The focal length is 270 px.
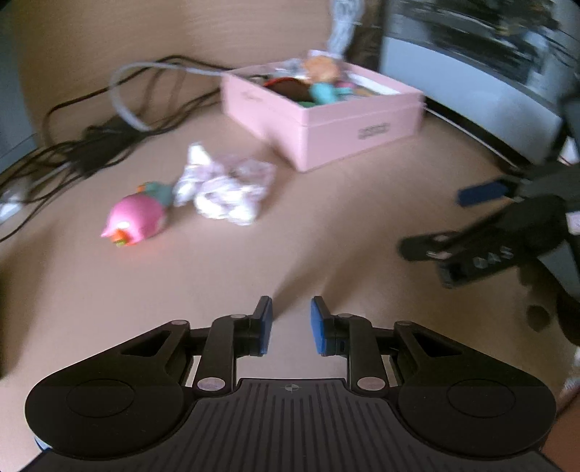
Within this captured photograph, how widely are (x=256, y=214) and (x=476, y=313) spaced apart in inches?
7.64

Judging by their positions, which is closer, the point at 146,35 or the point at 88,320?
the point at 88,320

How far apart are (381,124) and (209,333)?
0.283 metres

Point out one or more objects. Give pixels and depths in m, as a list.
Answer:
- wrapper (225, 189): 0.206 m
- toy (136, 216): 0.181 m

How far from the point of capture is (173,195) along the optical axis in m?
0.217

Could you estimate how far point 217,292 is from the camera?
0.177 meters

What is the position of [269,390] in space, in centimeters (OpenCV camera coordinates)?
(-0.5, 3.7, 6.1)

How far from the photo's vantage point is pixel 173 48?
0.296 meters

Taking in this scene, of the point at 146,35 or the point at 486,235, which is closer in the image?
the point at 486,235

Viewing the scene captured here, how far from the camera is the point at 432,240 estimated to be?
6.45 inches

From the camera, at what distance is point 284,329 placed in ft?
0.529

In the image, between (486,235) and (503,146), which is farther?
(503,146)

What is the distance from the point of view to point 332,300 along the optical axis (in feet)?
0.572

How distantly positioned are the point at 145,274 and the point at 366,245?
0.172m

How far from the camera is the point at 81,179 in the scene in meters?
0.274

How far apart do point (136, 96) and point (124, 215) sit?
261mm

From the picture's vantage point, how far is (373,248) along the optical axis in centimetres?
20.2

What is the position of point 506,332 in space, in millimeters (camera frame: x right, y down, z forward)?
(166, 70, 149)
